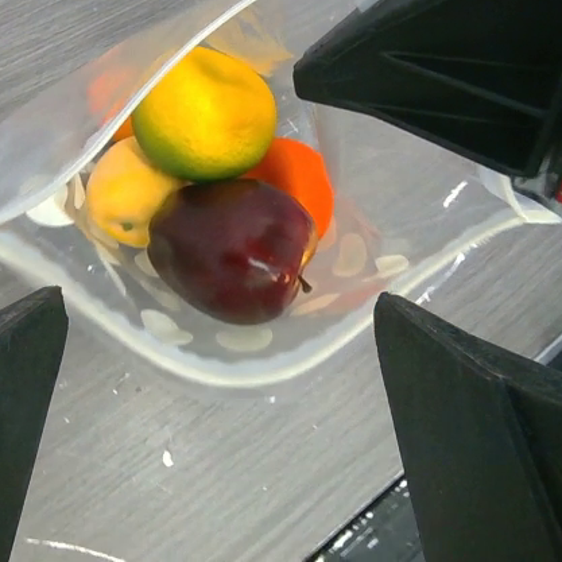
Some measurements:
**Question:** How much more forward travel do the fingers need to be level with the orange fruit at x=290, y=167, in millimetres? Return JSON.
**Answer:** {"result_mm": 151}

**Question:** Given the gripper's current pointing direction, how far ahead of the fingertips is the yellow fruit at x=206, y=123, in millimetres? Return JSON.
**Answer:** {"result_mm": 122}

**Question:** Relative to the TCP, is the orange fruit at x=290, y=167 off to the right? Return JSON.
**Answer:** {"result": true}

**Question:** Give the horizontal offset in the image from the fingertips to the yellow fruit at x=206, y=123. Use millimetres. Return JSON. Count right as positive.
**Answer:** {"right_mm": -8}

